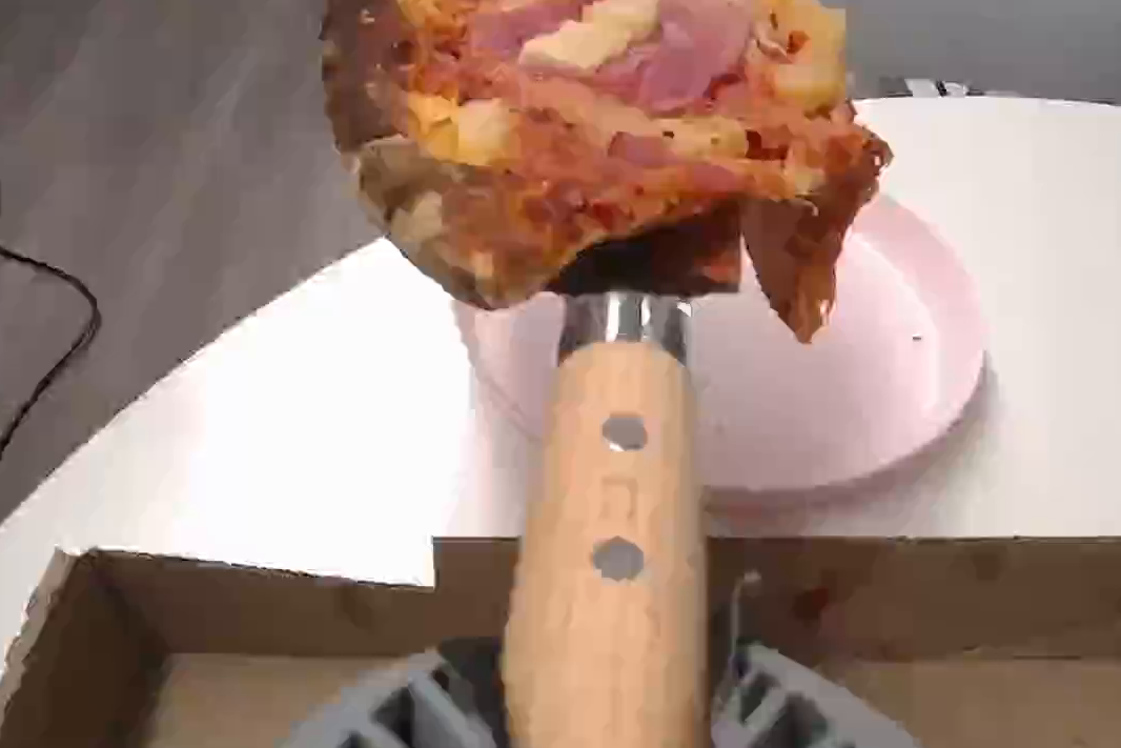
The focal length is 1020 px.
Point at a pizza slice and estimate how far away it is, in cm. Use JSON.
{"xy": [549, 91], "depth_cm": 21.4}
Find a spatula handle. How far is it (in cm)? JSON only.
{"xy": [605, 619], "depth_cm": 10.2}
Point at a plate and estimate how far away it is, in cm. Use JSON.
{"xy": [792, 417], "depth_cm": 33.6}
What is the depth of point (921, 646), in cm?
27.1
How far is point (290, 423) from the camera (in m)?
0.33
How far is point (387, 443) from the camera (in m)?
0.32
